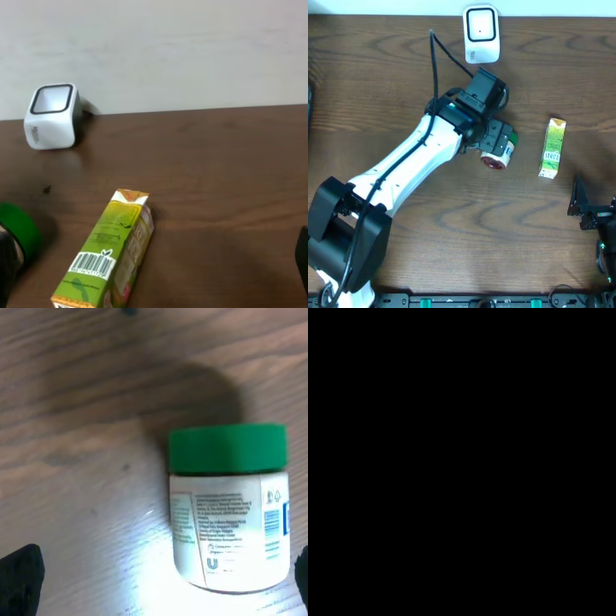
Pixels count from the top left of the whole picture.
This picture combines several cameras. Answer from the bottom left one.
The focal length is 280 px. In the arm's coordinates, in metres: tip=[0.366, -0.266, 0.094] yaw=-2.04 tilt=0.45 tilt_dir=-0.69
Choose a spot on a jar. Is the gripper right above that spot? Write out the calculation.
Jar: at (228, 521)
Going straight down, the gripper lands at: (151, 508)
Error right in the picture ≈ 0.034 m
Error up in the picture ≈ 0.005 m (measured in the arm's xy plane; from this camera angle, the point appears below the landing spot)
Picture right, in the arm's axes = (cos(yaw), sin(yaw)) = (cos(-2.04), sin(-2.04)) = (-0.452, -0.892)
Picture up, in the arm's axes = (-sin(yaw), cos(yaw)) = (0.892, -0.452)
Move = error right * picture right + error up * picture up = 0.034 * (-0.452, -0.892) + 0.005 * (0.892, -0.452) = (-0.011, -0.033) m
Target = tip + move = (0.366, -0.266) + (-0.011, -0.033) = (0.355, -0.299) m
Distance to move = sqrt((-0.011)^2 + (-0.033)^2) = 0.035 m
Lined up (within 0.02 m)? 0.035 >= 0.02, so no
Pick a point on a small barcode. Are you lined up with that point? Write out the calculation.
Small barcode: at (274, 518)
Going straight down, the gripper lands at: (151, 508)
Error right in the picture ≈ 0.056 m
Error up in the picture ≈ 0.006 m (measured in the arm's xy plane; from this camera angle, the point appears below the landing spot)
Picture right, in the arm's axes = (cos(yaw), sin(yaw)) = (cos(-2.04), sin(-2.04)) = (-0.452, -0.892)
Picture up, in the arm's axes = (-sin(yaw), cos(yaw)) = (0.892, -0.452)
Move = error right * picture right + error up * picture up = 0.056 * (-0.452, -0.892) + 0.006 * (0.892, -0.452) = (-0.020, -0.053) m
Target = tip + move = (0.366, -0.266) + (-0.020, -0.053) = (0.346, -0.319) m
Distance to move = sqrt((-0.020)^2 + (-0.053)^2) = 0.057 m
Lined up (within 0.02 m)? 0.057 >= 0.02, so no
